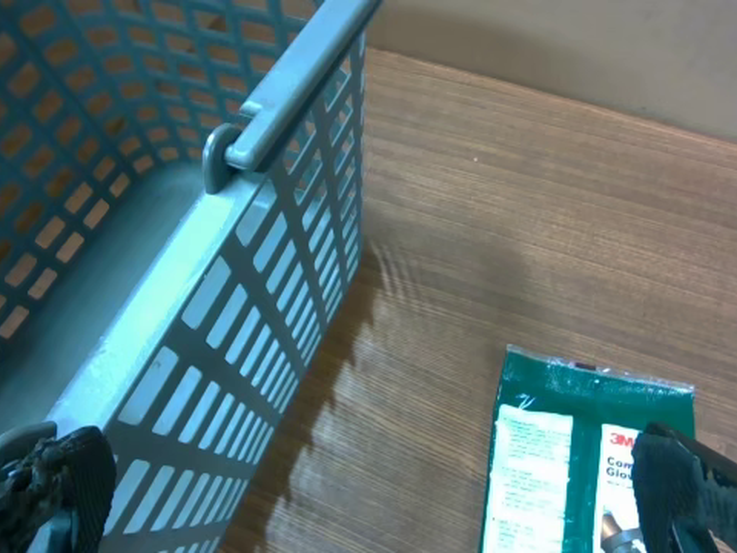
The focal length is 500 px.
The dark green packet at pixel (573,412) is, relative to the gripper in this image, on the right.
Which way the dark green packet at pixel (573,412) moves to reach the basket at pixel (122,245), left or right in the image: left.
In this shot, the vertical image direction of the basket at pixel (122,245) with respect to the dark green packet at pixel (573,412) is up.
